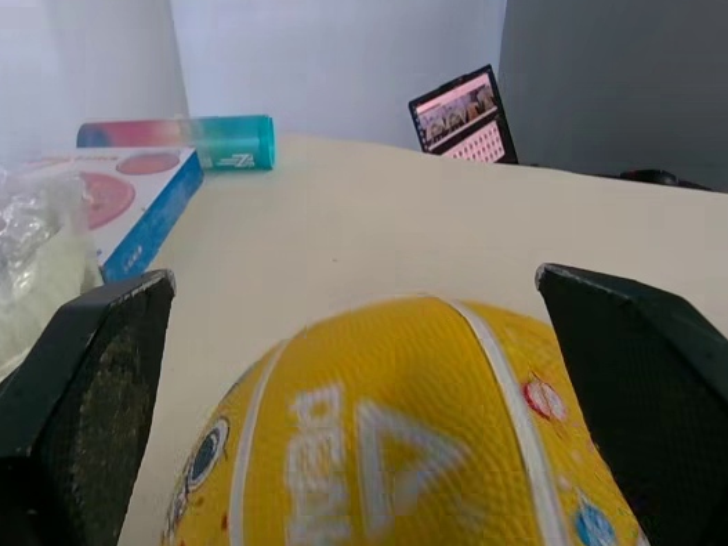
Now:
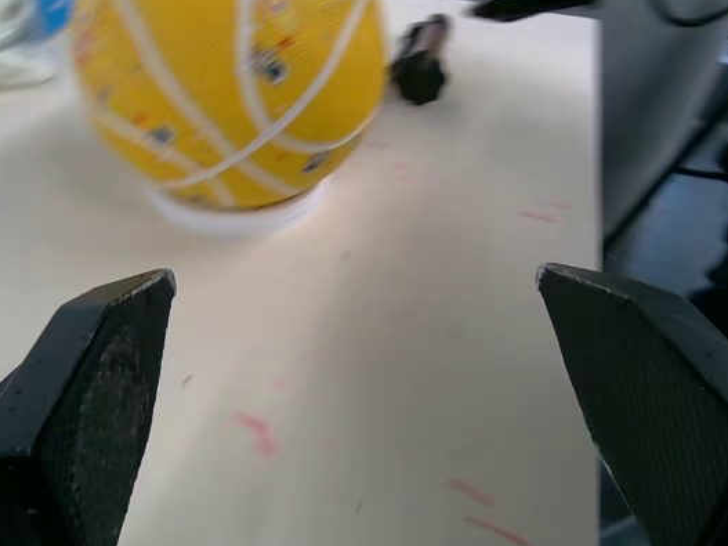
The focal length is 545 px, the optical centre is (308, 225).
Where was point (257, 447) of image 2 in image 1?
out of view
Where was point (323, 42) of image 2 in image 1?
out of view
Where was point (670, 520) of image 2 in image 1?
on the gripper
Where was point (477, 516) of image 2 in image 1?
out of view
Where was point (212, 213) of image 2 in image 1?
out of view
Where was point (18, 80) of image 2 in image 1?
hidden
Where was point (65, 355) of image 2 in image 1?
on the gripper
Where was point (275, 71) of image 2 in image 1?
out of view
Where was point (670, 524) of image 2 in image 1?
on the gripper
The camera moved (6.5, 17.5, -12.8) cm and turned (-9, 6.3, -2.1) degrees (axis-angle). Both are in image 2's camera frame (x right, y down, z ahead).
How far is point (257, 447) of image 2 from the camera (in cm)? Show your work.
In image 1: out of view, so can't triangulate
Estimated depth ~ 19.8 cm
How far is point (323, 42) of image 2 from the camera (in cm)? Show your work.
In image 1: out of view, so can't triangulate
Estimated depth ~ 23.3 cm
